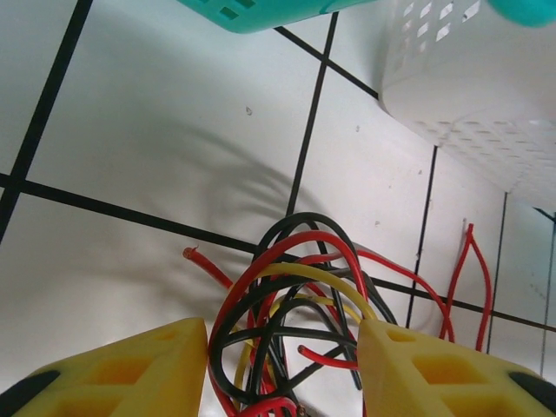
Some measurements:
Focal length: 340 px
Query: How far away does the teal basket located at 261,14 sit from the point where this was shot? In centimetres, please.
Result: 11.5 centimetres.
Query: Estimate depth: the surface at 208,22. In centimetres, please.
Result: 13.8 centimetres.
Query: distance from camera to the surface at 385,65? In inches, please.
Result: 7.3 inches.
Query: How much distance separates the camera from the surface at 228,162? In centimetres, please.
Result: 14.2 centimetres.
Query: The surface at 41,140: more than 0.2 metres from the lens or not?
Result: No.
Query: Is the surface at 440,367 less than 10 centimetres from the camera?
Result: Yes.
